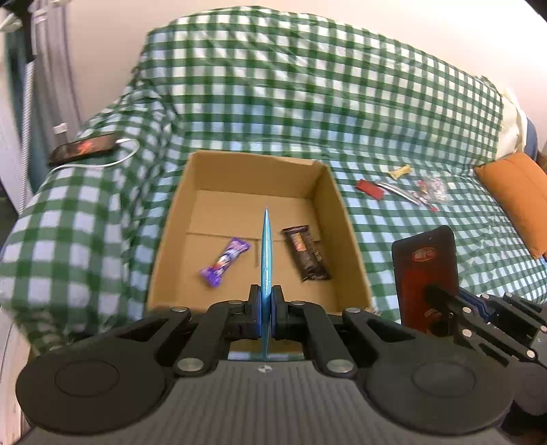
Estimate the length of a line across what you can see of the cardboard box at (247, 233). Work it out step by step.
Physical size ≈ 28.9 cm
Opposite edges: (164, 229), (355, 239)
Apparent size = √((355 − 164)² + (239 − 229)²) = 191 px
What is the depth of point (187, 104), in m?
0.670
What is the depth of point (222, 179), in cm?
54.5
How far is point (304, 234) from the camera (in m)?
0.483
